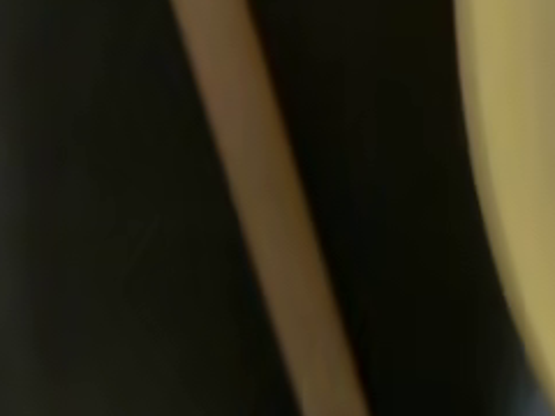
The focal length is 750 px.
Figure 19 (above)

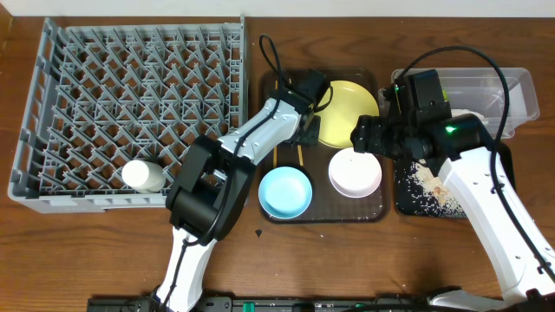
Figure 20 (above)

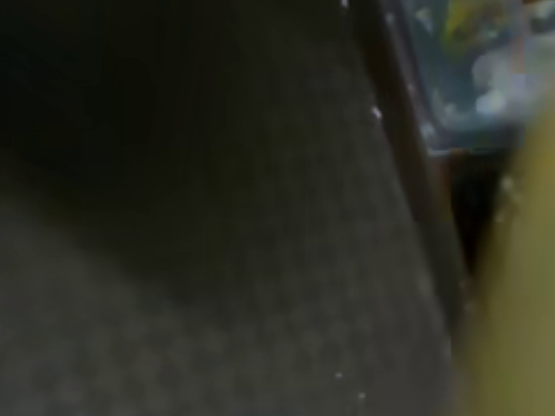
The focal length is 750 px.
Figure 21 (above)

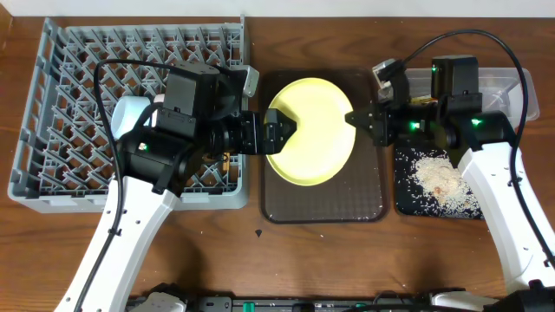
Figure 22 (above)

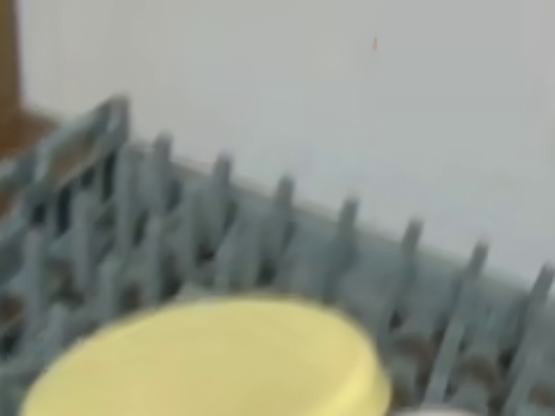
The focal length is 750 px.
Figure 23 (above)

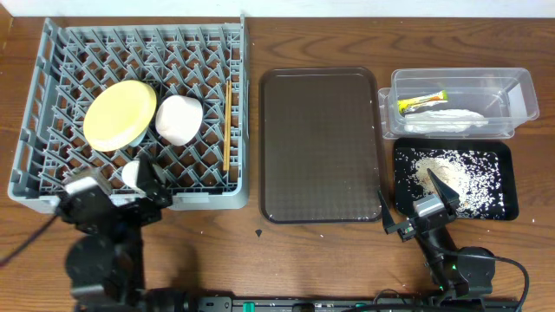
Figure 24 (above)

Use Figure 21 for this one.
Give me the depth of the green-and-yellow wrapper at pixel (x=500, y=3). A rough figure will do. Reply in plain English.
The camera sees the green-and-yellow wrapper at pixel (x=500, y=3) at a depth of 486mm.
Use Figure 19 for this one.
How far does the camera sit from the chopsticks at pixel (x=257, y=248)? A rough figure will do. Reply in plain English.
The chopsticks at pixel (x=257, y=248) have a depth from the camera of 83mm.
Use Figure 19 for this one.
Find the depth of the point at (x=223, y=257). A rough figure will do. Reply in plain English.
The point at (x=223, y=257) has a depth from the camera of 86mm.
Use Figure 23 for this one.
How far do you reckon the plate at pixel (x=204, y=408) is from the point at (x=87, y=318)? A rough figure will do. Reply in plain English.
As the crow flies, the plate at pixel (x=204, y=408) to the point at (x=87, y=318) is 223mm.
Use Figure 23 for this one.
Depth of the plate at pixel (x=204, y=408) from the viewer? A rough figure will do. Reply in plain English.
The distance between the lens and the plate at pixel (x=204, y=408) is 337mm.
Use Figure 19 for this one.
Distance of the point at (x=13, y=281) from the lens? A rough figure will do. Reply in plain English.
The point at (x=13, y=281) appears at a camera distance of 89mm.
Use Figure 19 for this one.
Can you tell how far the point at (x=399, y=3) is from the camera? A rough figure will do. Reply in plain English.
The z-distance from the camera to the point at (x=399, y=3) is 80mm.
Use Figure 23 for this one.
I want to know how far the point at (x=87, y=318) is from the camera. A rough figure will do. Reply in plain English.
The point at (x=87, y=318) sits 537mm from the camera.
